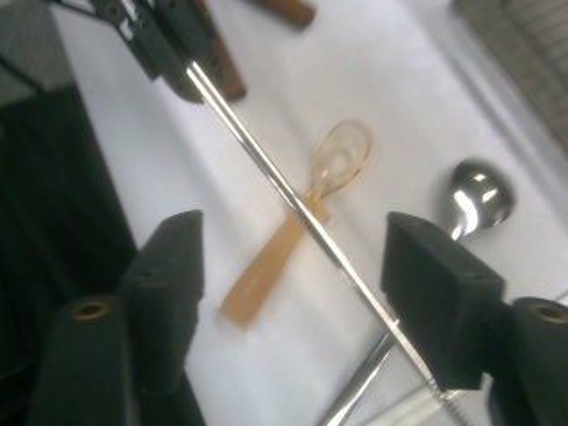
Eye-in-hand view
Report the depth value at the spot at pixel (311, 174). No need to be exact. Answer in a sentence. In camera coordinates, the spot at pixel (311, 174) has a depth of 228 mm.
Say the depth of the spot at pixel (492, 39). No need to be exact. Answer in a sentence. The camera sees the spot at pixel (492, 39) at a depth of 239 mm.
Find the distance between the spot at pixel (217, 215) and the spot at pixel (560, 260). No need to be exact. Answer in a sentence. The spot at pixel (217, 215) and the spot at pixel (560, 260) sit about 188 mm from each other.
I'm trying to tell which is farther from the camera, the spot at pixel (560, 260) or the spot at pixel (50, 70). Answer in a sentence. Between the spot at pixel (560, 260) and the spot at pixel (50, 70), the one lying at greater depth is the spot at pixel (50, 70).
How far would I have to move to get from the spot at pixel (492, 39) to the spot at pixel (311, 174) in a straight line? No need to be exact. Answer in a sentence. The spot at pixel (492, 39) and the spot at pixel (311, 174) sit about 137 mm from each other.
Could you work out the distance between the spot at pixel (50, 70) and the spot at pixel (391, 121)? No need to be exact. Answer in a sentence. The spot at pixel (50, 70) and the spot at pixel (391, 121) are 1040 mm apart.
